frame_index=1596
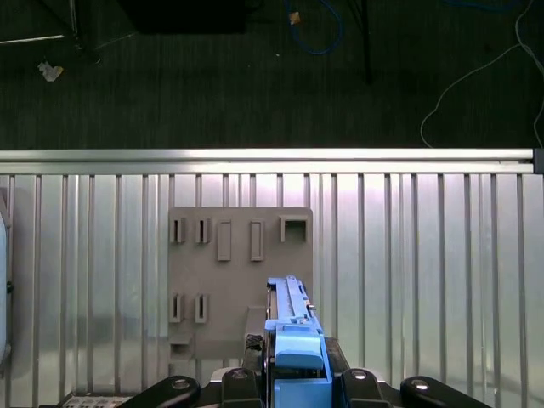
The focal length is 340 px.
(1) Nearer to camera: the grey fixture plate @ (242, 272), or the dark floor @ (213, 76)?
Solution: grey fixture plate
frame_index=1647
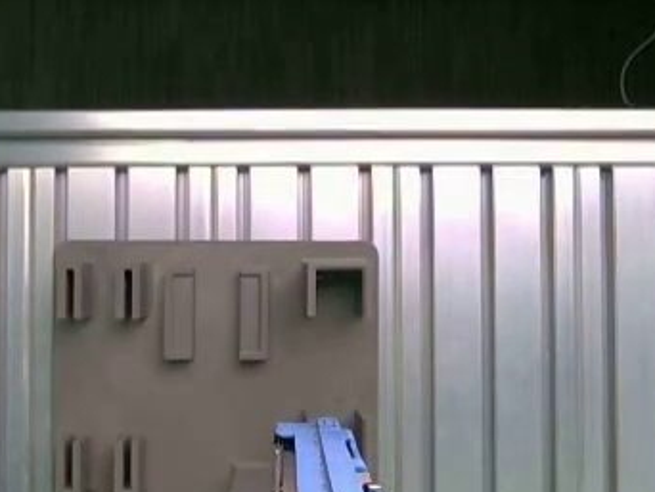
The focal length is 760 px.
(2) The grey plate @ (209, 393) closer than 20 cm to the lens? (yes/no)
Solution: no
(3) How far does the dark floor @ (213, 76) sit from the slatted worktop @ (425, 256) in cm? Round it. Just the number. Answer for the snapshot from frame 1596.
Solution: 111
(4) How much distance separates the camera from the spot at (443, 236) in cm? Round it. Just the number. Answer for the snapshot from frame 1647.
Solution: 50
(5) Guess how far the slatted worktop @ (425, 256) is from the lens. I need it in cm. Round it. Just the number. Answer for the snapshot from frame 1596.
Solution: 50
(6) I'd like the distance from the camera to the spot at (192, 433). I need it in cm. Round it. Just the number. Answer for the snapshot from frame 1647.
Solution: 47
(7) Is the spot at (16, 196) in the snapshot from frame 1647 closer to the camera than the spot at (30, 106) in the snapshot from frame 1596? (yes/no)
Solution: yes
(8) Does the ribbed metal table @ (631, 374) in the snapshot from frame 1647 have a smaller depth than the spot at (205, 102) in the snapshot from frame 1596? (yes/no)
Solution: yes
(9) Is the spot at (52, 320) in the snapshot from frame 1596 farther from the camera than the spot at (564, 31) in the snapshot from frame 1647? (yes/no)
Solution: no
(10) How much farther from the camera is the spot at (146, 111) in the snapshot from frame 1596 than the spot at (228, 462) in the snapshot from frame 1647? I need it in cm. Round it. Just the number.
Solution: 83
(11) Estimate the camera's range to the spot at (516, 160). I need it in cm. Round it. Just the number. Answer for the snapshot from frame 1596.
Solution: 50
